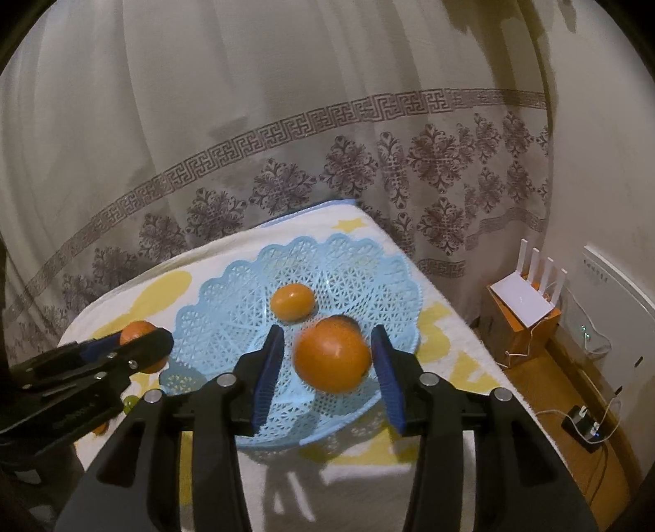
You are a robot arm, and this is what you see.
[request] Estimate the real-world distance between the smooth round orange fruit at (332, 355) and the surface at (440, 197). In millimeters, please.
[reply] 498
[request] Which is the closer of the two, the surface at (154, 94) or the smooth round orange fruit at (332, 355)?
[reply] smooth round orange fruit at (332, 355)
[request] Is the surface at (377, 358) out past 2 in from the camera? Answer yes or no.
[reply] Yes
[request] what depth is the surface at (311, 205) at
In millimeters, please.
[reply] 550
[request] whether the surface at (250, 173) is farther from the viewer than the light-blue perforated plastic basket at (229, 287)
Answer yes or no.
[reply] Yes
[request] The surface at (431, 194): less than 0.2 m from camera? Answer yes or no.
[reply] No
